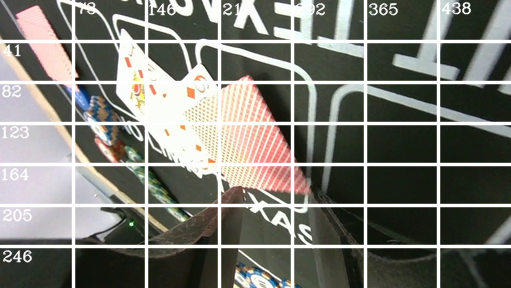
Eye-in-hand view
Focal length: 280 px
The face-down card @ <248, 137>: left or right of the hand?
left
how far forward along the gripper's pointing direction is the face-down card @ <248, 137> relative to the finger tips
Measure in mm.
28
